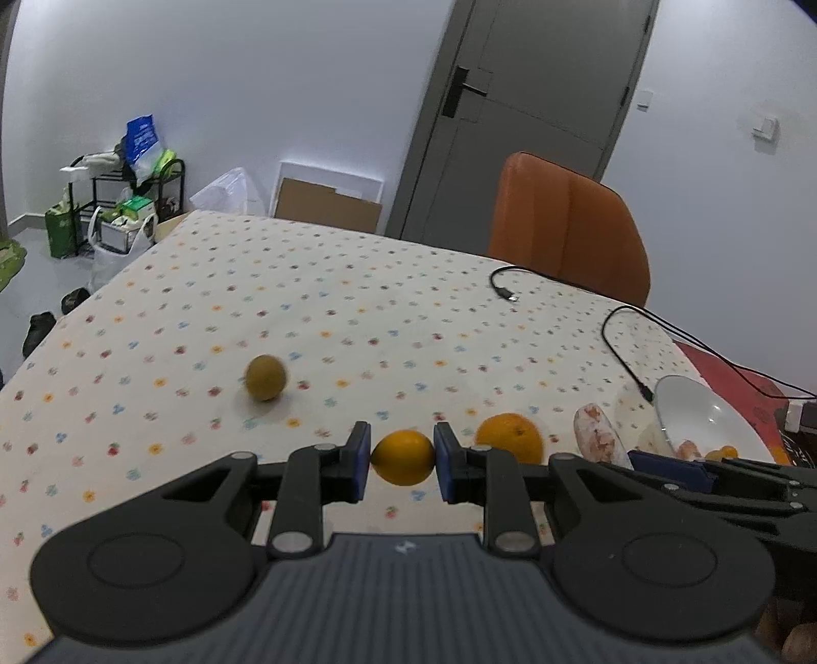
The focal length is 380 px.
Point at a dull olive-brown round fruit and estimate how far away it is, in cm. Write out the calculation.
Position in the image: (266, 378)
Edges: (265, 354), (265, 402)
Apparent size = 402 - 354 = 48 px
Actual size ≈ 2.8 cm
Depth = focal length * actual size / apparent size = 380 * 2.8 / 48 = 22.2 cm
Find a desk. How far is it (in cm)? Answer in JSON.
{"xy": [358, 317], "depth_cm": 30.8}
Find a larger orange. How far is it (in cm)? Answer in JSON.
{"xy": [509, 438], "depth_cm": 20.0}
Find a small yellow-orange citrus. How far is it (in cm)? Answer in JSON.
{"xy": [402, 457], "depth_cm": 12.8}
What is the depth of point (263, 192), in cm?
150.4
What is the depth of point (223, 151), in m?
1.380
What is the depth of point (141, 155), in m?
1.168
